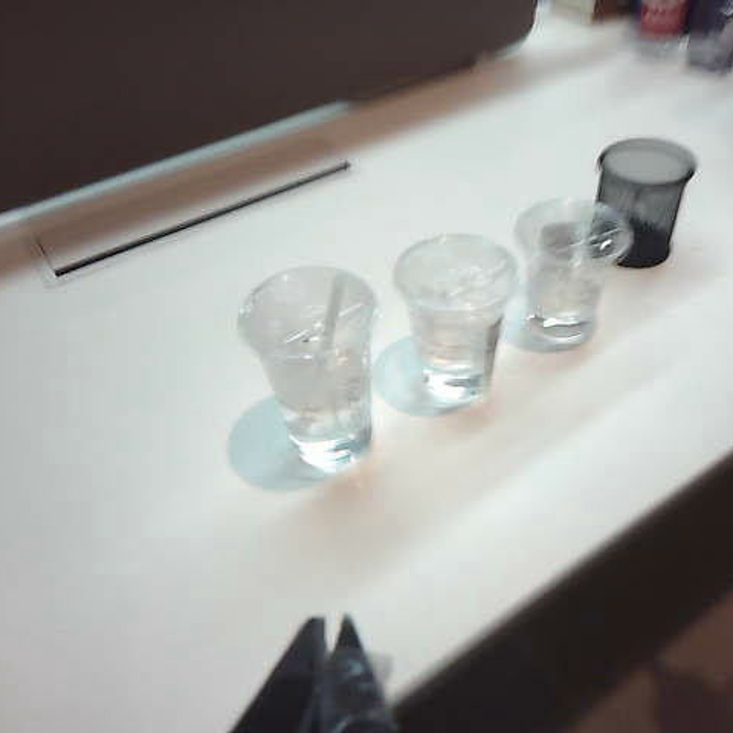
Quick check: fingertips to the large cup at <309, 319>, along the approach axis, how far (centimeters)? Number only.
36.6
In which direction and by how much should the end effector translate sideways to align with the large cup at <309, 319> (centimeters)? Number only. Use signs: + is left.
+5.5
